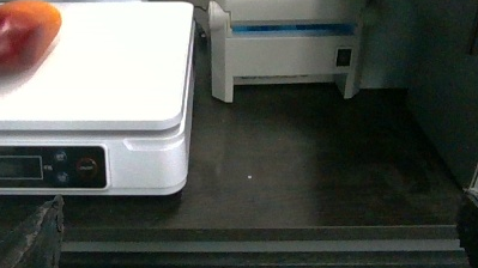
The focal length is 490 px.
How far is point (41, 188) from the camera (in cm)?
38.7
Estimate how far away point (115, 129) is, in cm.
37.2
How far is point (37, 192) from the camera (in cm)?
38.9
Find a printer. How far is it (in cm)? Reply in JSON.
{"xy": [286, 6], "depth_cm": 50.2}
